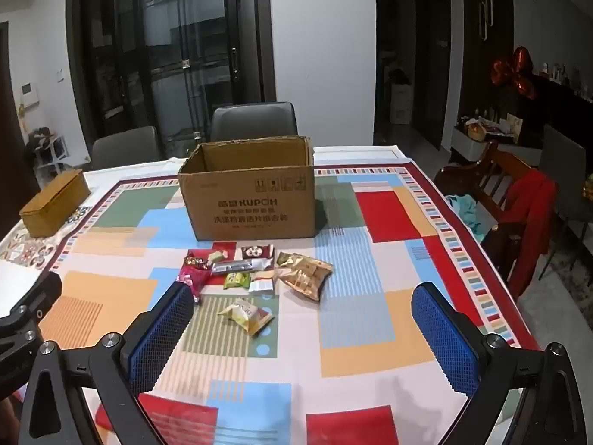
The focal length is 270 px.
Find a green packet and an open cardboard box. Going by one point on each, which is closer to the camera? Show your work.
Green packet: at (237, 280), depth ≈ 39.5 cm
Open cardboard box: at (251, 205), depth ≈ 44.4 cm
Comparison: 39.5 < 44.4
Closer to the camera: green packet
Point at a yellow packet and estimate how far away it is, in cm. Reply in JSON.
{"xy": [246, 315], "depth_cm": 32.2}
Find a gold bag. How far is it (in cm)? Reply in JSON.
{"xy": [305, 274], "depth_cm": 37.2}
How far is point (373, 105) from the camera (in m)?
1.498
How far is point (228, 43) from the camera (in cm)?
135.4
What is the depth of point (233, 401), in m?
0.244
